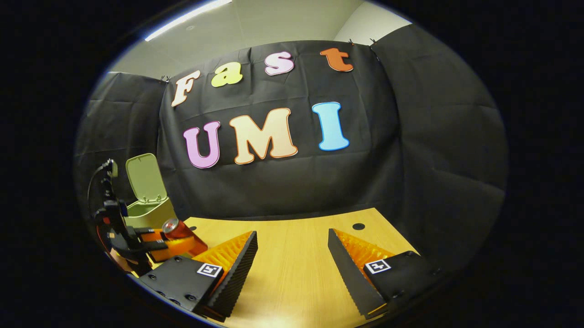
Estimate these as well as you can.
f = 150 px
Estimate how far from the lens the spot at (347,222) is.
Depth: 0.640 metres.
Checking: how far is the spot at (231,153) from my camera right now?
It's about 0.871 metres away.
How far away from the viewer does the spot at (219,139) sit?
0.866 metres.
In this image, which is closer: the spot at (203,189) or the spot at (315,120)?
Going with the spot at (315,120).
How far off is the spot at (290,146) from whoever took this picture?
Looks like 0.818 metres.
Please determine how far apart the spot at (203,189) and the spot at (315,120) are.
Approximately 0.894 metres.
